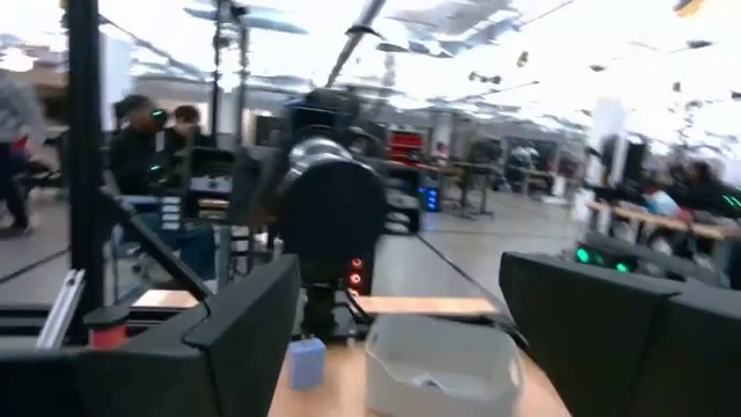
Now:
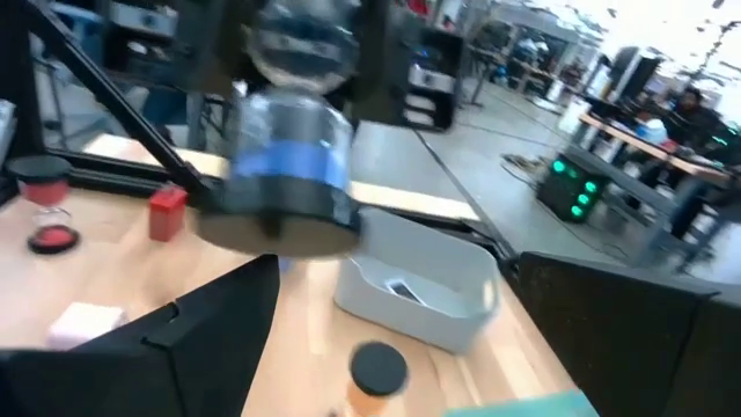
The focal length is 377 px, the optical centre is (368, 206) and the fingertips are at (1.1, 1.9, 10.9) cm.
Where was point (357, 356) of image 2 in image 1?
out of view
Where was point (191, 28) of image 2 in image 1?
[243, 188]
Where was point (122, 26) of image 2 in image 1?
[195, 190]
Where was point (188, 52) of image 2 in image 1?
[239, 203]
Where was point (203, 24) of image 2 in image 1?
[252, 186]
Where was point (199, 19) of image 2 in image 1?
[250, 182]
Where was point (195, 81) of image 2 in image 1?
[244, 219]
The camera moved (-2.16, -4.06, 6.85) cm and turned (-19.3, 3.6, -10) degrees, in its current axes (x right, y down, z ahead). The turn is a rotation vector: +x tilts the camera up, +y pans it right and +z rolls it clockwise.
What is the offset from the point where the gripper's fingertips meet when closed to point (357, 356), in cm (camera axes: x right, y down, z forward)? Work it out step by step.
Same point in image 1: out of view, so can't triangulate
Estimated depth ~ 28.8 cm
Right of the camera = (x - centre x) * depth / focal length = (357 - 368) * 28.8 / 377 = -0.8 cm
Down from the camera = (y - centre y) * depth / focal length = (356 - 206) * 28.8 / 377 = 11.5 cm
From the fingertips = (right, down, depth) - fingertips = (-0.8, 11.5, 28.8) - (1.1, 1.9, 10.9) = (-1.9, 9.6, 17.9) cm
Between the fingers? no
